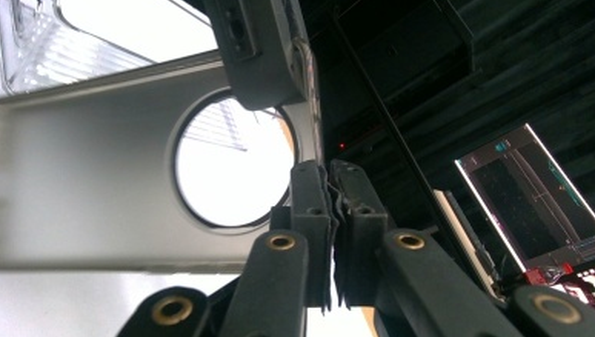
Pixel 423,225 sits 1.738 m from the camera.
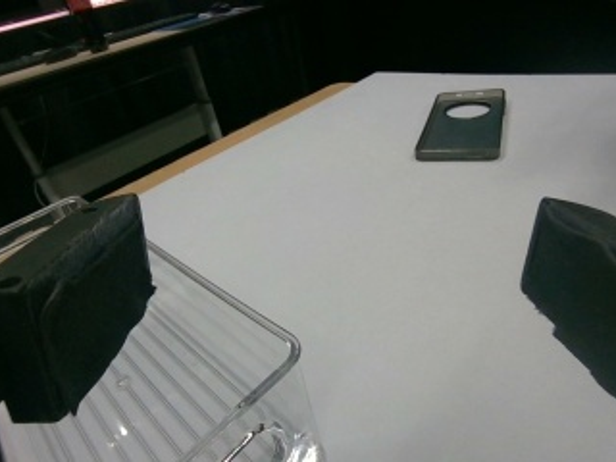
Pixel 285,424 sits 0.159 m from the camera.
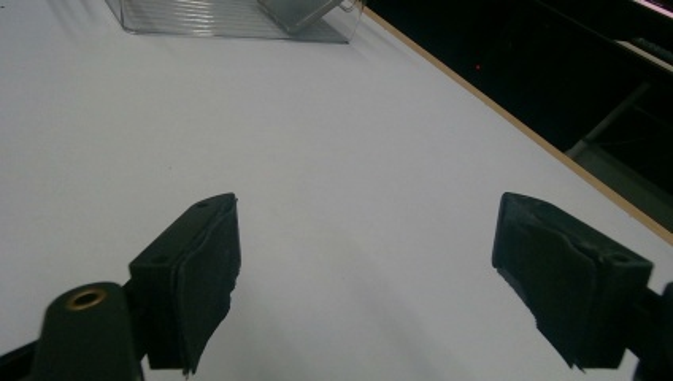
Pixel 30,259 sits 0.133 m from the camera.
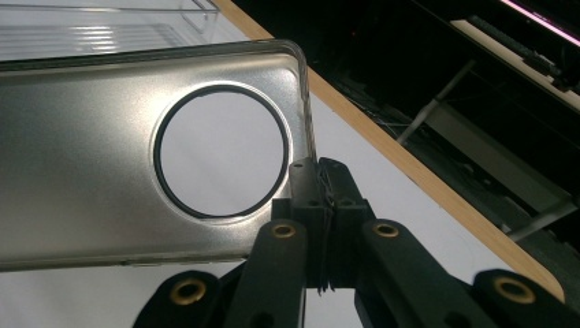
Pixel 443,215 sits 0.382 m from the camera.
